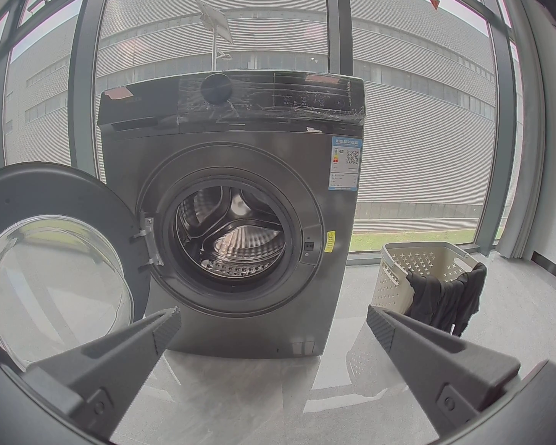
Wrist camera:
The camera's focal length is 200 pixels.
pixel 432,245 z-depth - 74.1 centimeters
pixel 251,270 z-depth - 58.9 centimeters
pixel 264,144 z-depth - 36.7 centimeters
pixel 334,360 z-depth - 62.8 centimeters
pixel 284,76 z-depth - 32.2 centimeters
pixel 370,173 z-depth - 106.5 centimeters
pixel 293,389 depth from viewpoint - 52.8 centimeters
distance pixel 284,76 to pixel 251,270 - 51.0 centimeters
